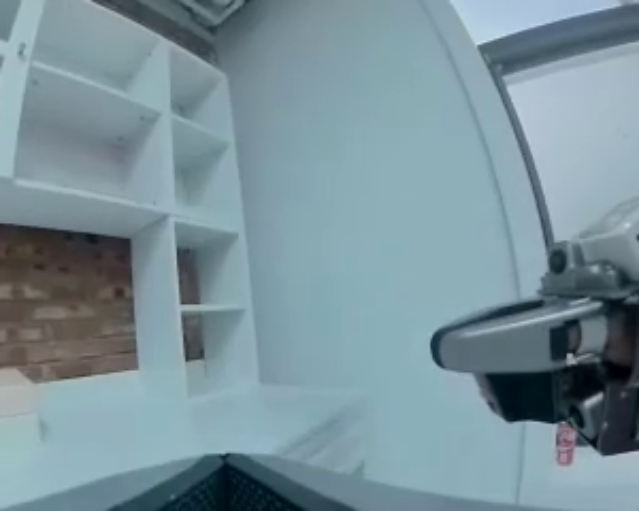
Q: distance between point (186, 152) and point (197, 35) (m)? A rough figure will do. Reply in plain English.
Around 1.2 m, point to point.

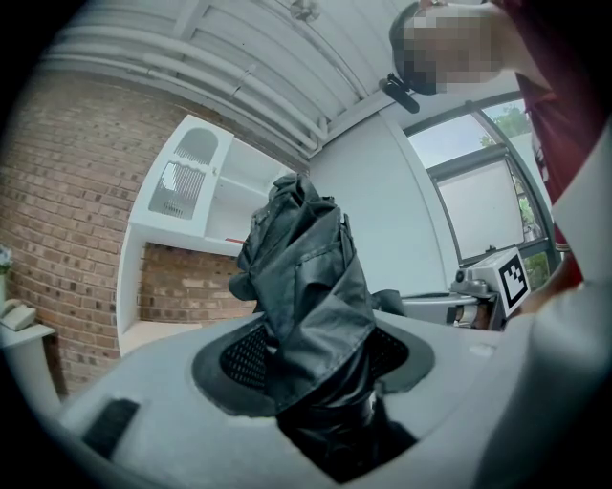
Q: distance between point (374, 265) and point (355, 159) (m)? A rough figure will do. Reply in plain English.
Around 1.2 m, point to point.

